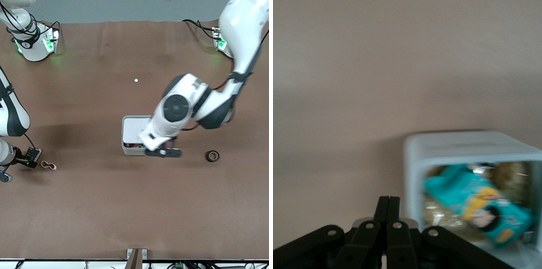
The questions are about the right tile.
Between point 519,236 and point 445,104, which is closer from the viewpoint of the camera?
point 519,236

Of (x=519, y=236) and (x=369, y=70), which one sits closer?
(x=519, y=236)

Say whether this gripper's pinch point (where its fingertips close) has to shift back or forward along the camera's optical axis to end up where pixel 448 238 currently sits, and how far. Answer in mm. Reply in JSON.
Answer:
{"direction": "back", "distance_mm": 58}

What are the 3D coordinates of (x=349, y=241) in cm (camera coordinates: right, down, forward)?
(-3.0, 5.5, 10.9)

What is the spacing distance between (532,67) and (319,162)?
33.3 centimetres

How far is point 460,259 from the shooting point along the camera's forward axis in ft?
0.300

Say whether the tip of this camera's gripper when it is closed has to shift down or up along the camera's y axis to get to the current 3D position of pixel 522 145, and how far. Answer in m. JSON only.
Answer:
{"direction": "up", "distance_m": 0.052}

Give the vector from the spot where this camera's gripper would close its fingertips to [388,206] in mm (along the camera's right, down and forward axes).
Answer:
(2, -16, -19)

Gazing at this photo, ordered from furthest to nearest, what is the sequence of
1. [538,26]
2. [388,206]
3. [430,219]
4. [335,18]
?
1. [538,26]
2. [335,18]
3. [430,219]
4. [388,206]

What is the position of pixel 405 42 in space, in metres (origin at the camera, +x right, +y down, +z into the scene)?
(-0.003, -0.120, 0.282)

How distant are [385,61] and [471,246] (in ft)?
0.807

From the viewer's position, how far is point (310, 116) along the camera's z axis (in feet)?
0.981

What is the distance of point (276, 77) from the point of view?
282 millimetres

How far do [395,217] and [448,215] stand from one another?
4.34 inches

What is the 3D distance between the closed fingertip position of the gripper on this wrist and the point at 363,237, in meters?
0.059

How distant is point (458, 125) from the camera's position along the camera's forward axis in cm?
31.9

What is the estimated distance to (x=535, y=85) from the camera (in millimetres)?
311

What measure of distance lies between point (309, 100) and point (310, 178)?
0.386ft

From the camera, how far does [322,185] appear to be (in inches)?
12.93

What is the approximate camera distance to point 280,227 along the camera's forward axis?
34.3 centimetres

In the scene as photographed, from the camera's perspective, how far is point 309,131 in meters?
0.304

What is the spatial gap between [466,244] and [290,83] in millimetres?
286

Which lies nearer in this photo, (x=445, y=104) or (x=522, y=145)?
(x=522, y=145)

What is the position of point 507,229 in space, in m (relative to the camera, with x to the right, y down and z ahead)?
(0.107, 0.100, 0.230)

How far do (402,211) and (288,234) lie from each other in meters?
0.191

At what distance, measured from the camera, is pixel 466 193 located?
0.215m

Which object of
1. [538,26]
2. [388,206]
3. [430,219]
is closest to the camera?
[388,206]
